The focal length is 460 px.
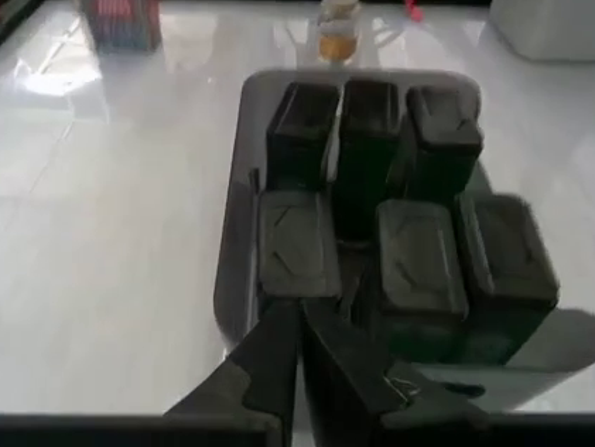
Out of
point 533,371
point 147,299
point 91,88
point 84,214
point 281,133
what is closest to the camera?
point 533,371

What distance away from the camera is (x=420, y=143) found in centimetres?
23.3

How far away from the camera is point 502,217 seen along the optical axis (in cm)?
19.5

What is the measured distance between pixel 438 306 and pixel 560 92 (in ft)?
1.217

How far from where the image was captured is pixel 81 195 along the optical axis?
1.045 feet

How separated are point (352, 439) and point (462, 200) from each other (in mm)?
154

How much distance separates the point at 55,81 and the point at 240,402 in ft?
1.505

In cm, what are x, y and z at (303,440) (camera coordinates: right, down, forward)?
(0.2, 10.2, 21.2)

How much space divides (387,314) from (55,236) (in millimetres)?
231

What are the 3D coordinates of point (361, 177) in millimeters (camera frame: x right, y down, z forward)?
(33, -24, 246)

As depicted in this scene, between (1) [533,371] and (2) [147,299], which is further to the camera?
(2) [147,299]

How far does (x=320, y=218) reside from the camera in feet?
0.624

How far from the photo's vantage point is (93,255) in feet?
0.924

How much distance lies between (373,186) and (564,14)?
0.329 metres

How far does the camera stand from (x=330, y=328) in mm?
88

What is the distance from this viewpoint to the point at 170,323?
251 millimetres

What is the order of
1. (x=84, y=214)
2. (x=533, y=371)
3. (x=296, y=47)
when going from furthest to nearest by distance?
1. (x=296, y=47)
2. (x=84, y=214)
3. (x=533, y=371)

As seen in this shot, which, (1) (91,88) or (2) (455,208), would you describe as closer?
(2) (455,208)

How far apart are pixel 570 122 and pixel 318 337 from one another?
1.346 feet

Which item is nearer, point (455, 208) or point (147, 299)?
point (455, 208)

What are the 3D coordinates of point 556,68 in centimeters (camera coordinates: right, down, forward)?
(25.2, -15.1, 47.5)

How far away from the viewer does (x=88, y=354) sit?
0.234m

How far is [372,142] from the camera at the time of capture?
23.3cm
